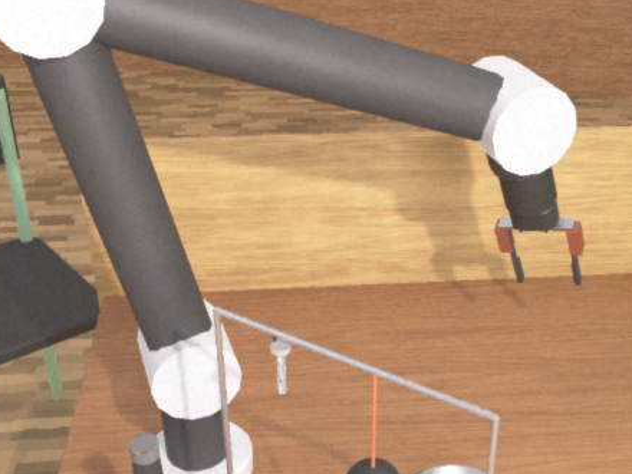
Looking at the spot at pixel (481, 246) and the spot at pixel (198, 417), the one further back is the spot at pixel (481, 246).
The distance from the camera to the spot at pixel (434, 112) is 105.5 cm.
Of the spot at pixel (233, 144) and the spot at pixel (188, 3), nearest the camera position is the spot at pixel (188, 3).
Along the camera's viewing axis, the spot at pixel (95, 112) is 96.9 cm out.
In this image, the depth of the spot at pixel (292, 84) is roughly 100.7 cm.
